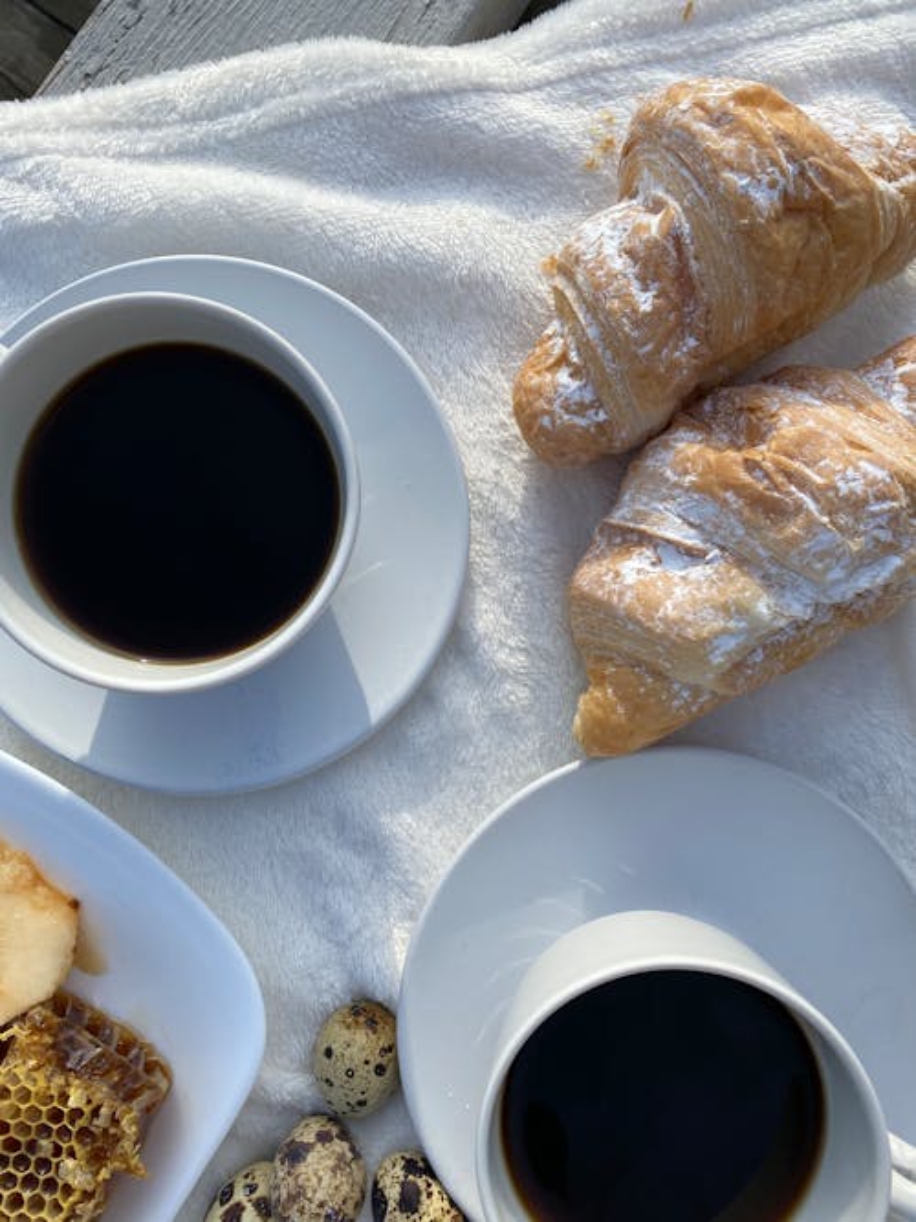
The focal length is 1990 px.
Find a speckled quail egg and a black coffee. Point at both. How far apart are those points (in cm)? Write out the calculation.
Speckled quail egg: at (356, 1058), depth ~ 53.4 cm
Black coffee: at (178, 501), depth ~ 50.2 cm
Offset in the image plane ~ 15.4 cm
Depth offset = 53.4 - 50.2 = 3.2 cm
Distance = sqrt(offset in the image plane**2 + depth offset**2) = sqrt(15.4**2 + 3.2**2) = 15.7 cm
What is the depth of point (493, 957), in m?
0.52
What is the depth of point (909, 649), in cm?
54.3
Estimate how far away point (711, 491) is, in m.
0.51
